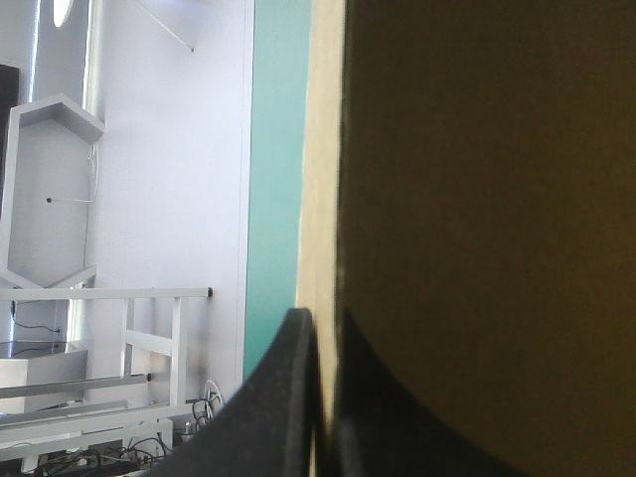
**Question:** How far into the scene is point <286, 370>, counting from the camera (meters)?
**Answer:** Around 0.087 m.

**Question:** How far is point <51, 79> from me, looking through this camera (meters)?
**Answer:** Around 5.194 m.

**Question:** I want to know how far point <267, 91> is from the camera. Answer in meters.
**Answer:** Around 0.552 m.

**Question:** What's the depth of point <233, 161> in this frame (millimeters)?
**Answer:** Around 2585 mm.

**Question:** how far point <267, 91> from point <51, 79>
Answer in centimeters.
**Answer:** Around 551.5 cm.

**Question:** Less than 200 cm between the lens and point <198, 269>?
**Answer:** No.

